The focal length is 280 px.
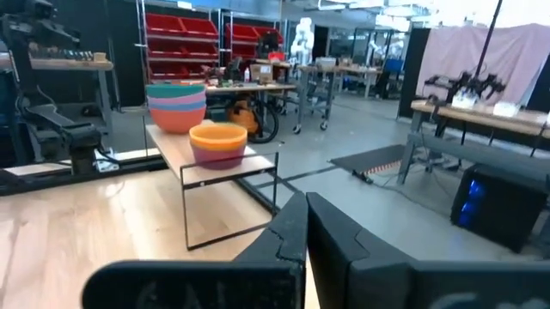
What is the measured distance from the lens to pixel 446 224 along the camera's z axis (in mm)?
2119

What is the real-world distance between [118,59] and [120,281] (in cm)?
445.6

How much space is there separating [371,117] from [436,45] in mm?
1483

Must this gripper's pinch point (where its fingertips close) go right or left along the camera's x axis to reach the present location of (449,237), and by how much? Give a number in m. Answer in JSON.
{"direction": "right", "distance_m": 1.224}

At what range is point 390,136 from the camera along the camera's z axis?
13.411ft

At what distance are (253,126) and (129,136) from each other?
4.898ft

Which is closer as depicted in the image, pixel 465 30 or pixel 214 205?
pixel 214 205

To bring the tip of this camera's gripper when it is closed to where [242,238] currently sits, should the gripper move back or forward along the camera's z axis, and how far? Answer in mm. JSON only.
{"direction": "forward", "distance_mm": 485}

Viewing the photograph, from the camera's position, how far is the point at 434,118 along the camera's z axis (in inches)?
101.73

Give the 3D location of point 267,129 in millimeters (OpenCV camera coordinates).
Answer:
(-117, -374, 3844)

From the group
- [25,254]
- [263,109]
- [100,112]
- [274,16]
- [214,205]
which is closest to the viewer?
[25,254]

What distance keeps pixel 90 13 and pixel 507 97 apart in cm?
552.7

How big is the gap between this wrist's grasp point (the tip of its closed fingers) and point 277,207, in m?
0.580

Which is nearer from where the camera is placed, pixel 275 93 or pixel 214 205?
pixel 214 205

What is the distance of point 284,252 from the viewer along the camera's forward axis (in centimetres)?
6.1

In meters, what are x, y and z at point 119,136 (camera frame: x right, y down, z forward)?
(-1.851, -0.230, 3.282)

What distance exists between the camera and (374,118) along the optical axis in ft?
16.484

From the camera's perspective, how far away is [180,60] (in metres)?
4.030

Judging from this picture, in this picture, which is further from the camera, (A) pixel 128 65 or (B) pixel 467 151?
(A) pixel 128 65

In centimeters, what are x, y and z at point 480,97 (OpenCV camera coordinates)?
(197.9, -57.0, 267.2)

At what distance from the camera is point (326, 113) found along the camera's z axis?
4.385 m

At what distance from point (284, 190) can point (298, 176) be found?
318mm

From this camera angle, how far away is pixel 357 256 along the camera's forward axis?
0.196 feet

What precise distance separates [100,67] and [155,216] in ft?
7.715

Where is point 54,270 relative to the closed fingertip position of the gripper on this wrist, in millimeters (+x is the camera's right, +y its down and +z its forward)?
(-395, 180, 370)

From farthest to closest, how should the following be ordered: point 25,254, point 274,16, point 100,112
point 274,16, point 100,112, point 25,254

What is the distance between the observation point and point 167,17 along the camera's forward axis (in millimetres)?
3893
